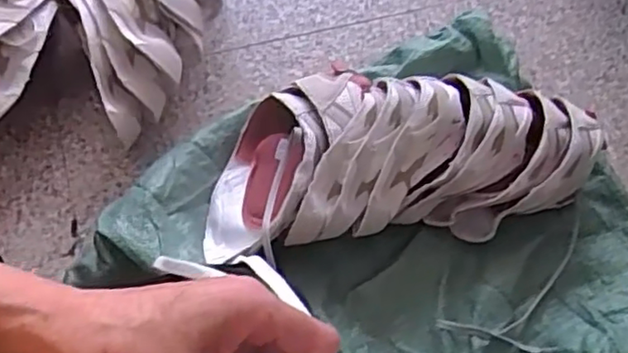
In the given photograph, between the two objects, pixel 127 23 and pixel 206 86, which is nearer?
pixel 127 23

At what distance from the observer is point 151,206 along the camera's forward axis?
688 millimetres

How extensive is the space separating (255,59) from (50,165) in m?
0.287

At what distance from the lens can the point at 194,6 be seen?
75.4cm

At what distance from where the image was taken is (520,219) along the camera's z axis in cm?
74.7

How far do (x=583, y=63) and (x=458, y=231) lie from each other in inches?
12.79

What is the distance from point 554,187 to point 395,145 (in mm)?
196

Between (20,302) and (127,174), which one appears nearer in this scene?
(20,302)

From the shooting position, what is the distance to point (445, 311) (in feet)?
2.350

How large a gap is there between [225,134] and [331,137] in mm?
143

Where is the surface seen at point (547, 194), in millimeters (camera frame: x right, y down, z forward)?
(264, 21, 726)

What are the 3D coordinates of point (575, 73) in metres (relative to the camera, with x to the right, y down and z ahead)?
(0.354, -0.139, 0.869)

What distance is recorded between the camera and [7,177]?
0.753m

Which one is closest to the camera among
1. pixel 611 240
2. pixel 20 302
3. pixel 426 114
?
pixel 20 302

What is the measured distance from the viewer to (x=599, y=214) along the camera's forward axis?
0.774 meters

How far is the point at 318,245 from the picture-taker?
72.3cm

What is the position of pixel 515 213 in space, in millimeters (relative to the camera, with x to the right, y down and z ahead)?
(233, 43, 746)

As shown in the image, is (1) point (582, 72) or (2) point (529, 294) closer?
(2) point (529, 294)

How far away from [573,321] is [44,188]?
62.6cm

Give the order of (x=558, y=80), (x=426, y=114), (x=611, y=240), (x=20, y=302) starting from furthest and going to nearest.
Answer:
(x=558, y=80) > (x=611, y=240) > (x=426, y=114) > (x=20, y=302)

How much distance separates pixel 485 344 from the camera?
700mm

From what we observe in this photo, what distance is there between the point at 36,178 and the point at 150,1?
24.7 centimetres

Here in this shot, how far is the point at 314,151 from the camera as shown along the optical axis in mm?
659
